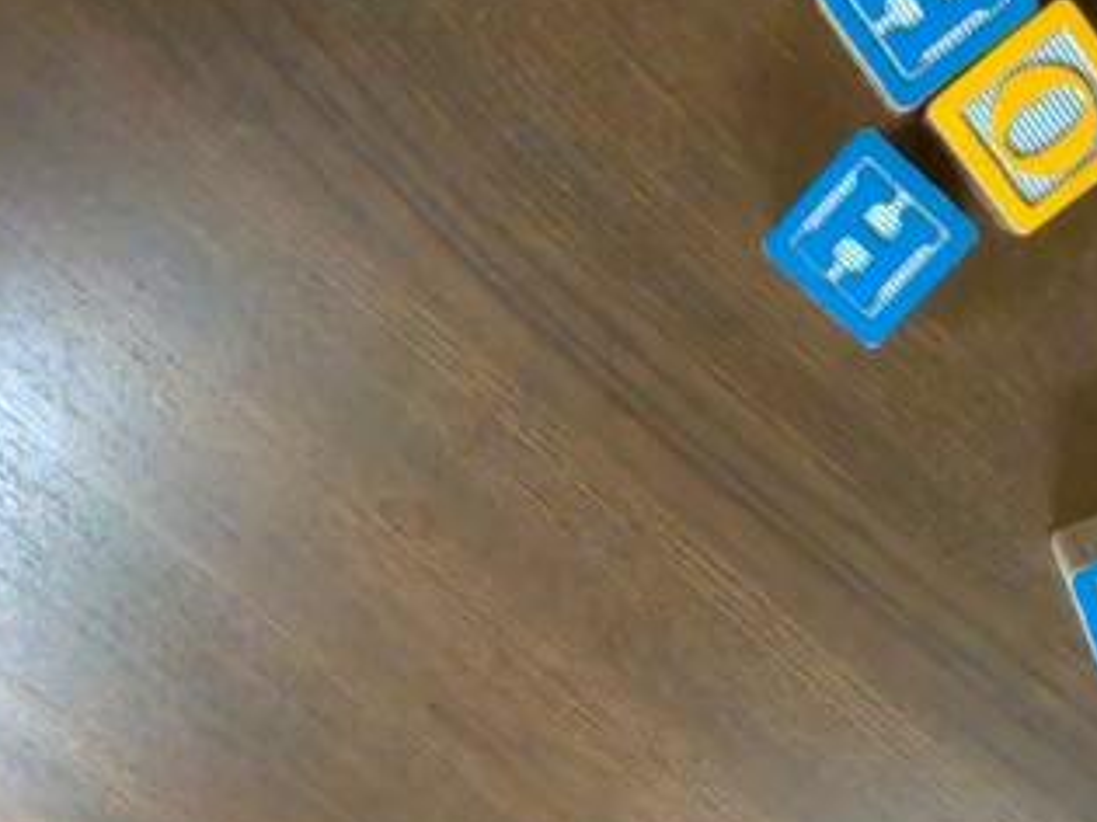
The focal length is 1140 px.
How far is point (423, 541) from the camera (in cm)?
28.3
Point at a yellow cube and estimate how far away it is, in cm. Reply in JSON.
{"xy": [1046, 120], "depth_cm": 20.5}
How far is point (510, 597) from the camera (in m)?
0.28
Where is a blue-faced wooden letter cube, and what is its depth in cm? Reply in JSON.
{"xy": [868, 242], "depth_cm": 21.5}
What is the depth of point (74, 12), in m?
0.26
